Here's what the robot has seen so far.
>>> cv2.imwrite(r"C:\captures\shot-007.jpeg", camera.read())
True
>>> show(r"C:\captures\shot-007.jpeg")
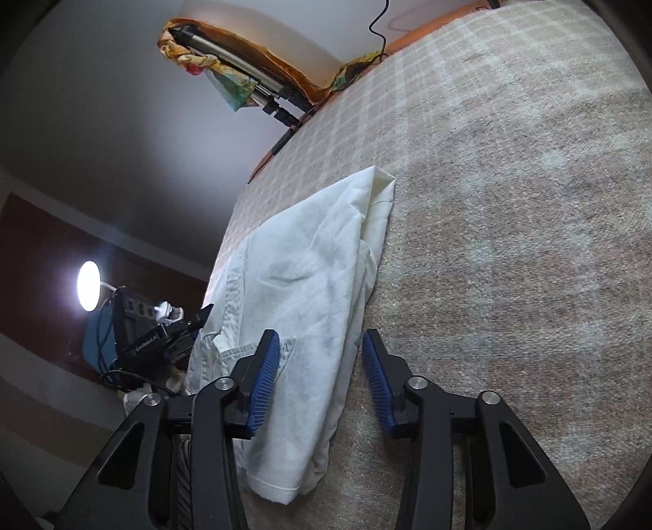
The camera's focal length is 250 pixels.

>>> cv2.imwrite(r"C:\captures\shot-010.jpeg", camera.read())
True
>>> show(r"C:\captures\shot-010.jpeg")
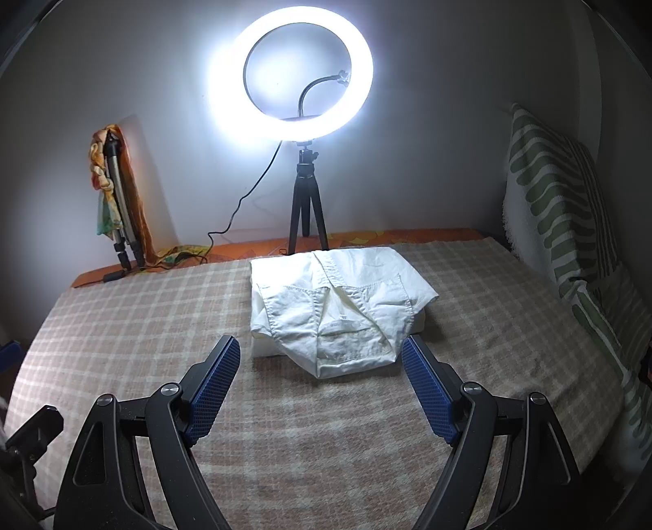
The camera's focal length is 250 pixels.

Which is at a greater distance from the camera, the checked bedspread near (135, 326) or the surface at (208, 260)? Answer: The surface at (208, 260)
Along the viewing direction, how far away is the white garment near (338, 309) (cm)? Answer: About 32.2 centimetres
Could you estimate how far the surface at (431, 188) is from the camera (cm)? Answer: About 54.1 centimetres
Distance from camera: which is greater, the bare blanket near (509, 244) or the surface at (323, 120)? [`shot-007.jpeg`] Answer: The surface at (323, 120)
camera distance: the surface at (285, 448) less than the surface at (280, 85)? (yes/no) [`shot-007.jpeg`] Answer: Yes
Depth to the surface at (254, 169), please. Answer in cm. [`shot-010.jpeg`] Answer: About 45.0 centimetres
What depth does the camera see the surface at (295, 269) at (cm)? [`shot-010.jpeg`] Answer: About 36.7 centimetres
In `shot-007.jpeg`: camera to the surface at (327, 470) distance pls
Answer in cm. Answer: About 10.0 centimetres
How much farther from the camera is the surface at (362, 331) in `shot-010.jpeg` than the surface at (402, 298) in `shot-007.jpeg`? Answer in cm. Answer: 18.5 centimetres
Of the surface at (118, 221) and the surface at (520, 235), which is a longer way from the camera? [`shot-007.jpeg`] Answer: The surface at (118, 221)
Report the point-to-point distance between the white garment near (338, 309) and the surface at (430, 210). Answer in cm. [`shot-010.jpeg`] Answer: About 41.2 centimetres
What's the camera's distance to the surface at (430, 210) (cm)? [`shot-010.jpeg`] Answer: About 57.7 centimetres
